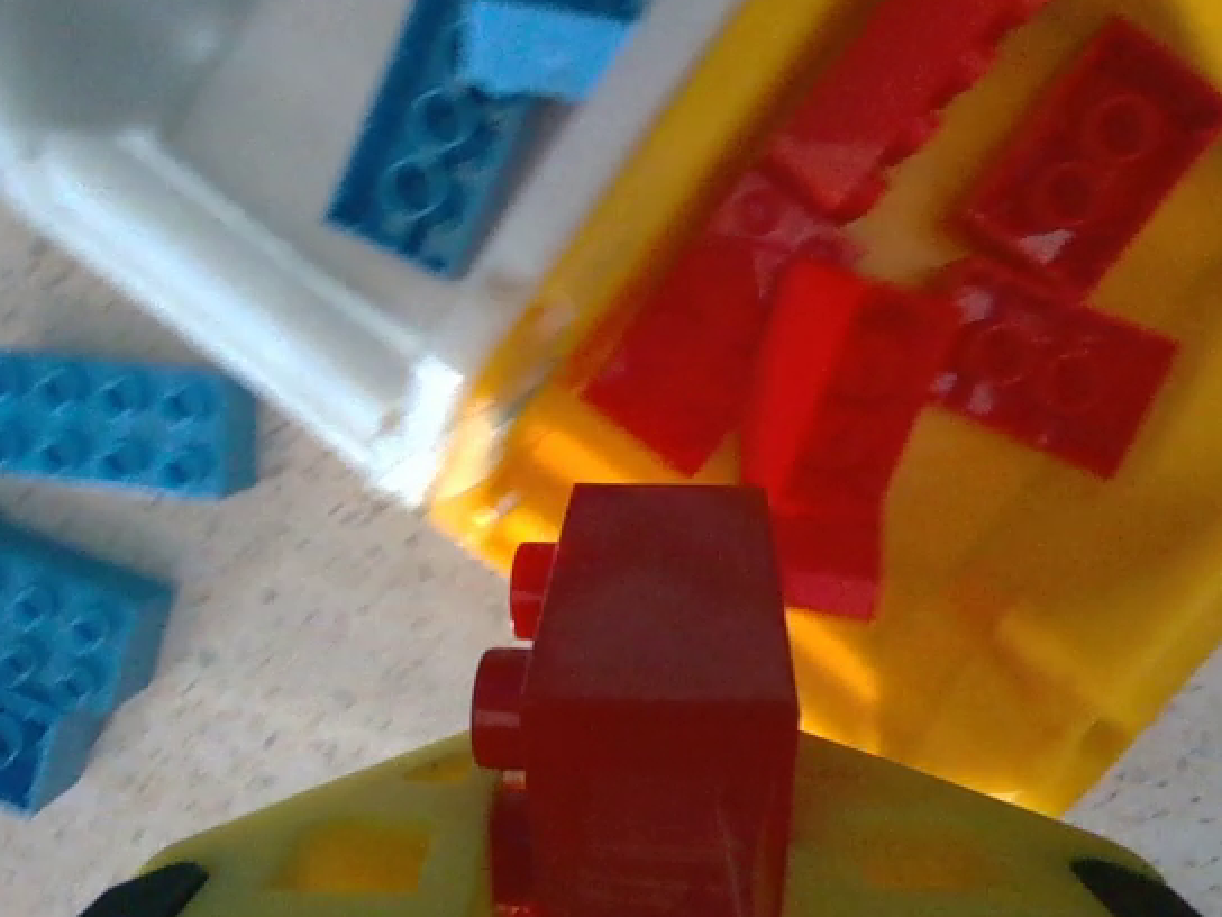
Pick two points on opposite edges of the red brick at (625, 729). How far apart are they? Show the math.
Actual size ≈ 2.6 cm
Edge pixels: (475, 729), (798, 729)
Apparent size = 798 - 475 = 323 px
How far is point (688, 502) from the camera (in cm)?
9.0
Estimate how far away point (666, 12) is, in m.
0.132
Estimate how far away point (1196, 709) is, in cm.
21.7
